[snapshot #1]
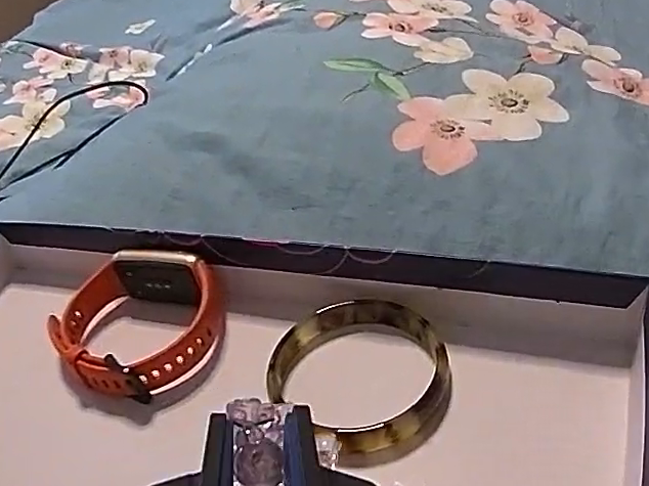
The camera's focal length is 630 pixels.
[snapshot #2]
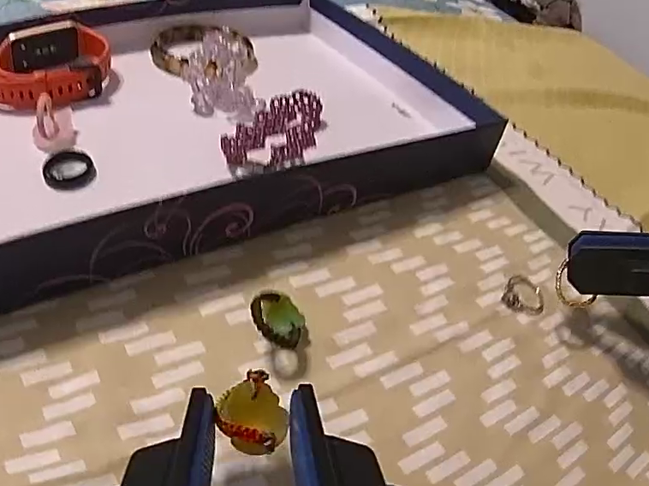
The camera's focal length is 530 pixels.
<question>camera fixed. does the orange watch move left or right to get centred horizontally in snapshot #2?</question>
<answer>right</answer>
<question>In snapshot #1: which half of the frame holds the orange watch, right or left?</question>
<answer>left</answer>
